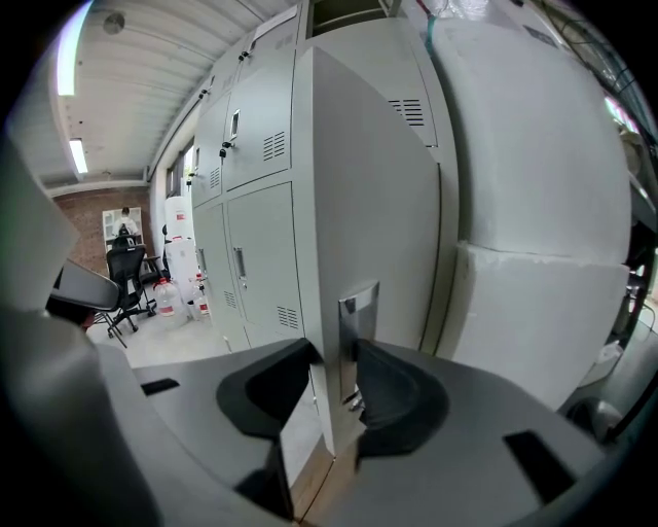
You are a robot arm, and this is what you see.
**Question:** If I'm looking through this camera, how far away is pixel (202, 340)? No need to be exact. Write numbers in words.
**Answer:** one thousand one hundred thirty millimetres

**Question:** Pixel (359, 340) from pixel (219, 215), distance? No need to be exact. Write numbers in words.
**Answer:** five hundred seventy-four millimetres

**Question:** For this image, determine the depth of pixel (219, 215). No need to be exact. Write numbers in words.
**Answer:** four hundred forty-four millimetres

**Question:** How far back from the lens is pixel (359, 340)? No need to be exact. Write numbers in words.
**Answer:** ninety-eight millimetres

**Question:** Along the viewing direction, how far away is pixel (217, 275)? No need to be exact. Write numbers in words.
**Answer:** five hundred twenty-nine millimetres

